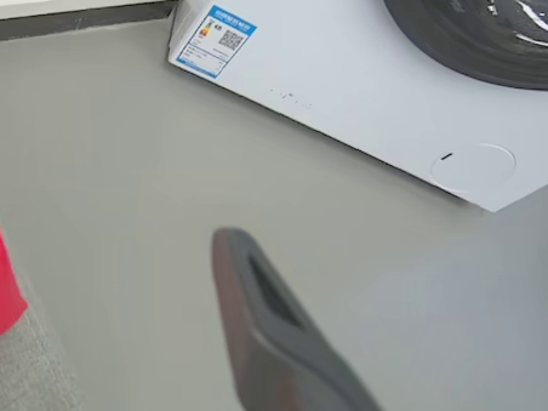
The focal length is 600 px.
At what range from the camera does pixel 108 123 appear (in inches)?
30.16

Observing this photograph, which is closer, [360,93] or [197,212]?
[197,212]

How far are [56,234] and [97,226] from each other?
55 millimetres

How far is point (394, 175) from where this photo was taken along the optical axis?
1032mm

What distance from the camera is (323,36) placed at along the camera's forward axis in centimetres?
84.1

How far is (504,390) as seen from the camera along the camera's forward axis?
0.856 metres

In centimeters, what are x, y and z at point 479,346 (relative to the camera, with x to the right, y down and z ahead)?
(25.6, 18.3, 88.0)

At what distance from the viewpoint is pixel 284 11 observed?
0.810m

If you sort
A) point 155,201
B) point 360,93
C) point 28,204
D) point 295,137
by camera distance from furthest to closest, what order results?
point 295,137, point 360,93, point 155,201, point 28,204

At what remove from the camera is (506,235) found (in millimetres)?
1069

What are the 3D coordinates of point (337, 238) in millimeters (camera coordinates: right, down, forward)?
(80, 44, 858)

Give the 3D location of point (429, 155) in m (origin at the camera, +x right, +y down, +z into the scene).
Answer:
(0.216, -0.073, 0.972)

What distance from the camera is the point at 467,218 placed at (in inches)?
41.19

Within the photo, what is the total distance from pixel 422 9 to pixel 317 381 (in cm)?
74.9

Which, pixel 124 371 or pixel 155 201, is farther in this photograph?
pixel 155 201

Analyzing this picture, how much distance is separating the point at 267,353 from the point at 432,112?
0.865 m

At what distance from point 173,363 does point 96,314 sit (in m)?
0.088

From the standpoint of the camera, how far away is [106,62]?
0.862m

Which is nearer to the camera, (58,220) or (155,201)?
(58,220)

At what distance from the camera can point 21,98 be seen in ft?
2.363

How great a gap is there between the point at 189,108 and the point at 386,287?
37.2cm

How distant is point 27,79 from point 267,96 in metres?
0.359

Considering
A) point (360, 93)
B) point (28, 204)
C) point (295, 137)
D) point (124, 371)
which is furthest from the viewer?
point (295, 137)
